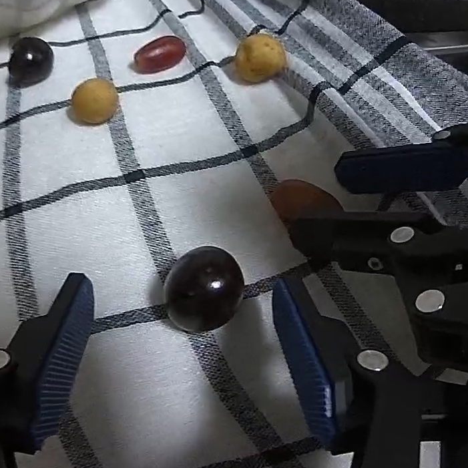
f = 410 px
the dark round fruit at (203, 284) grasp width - 1.0 in
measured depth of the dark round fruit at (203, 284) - 4.8 in
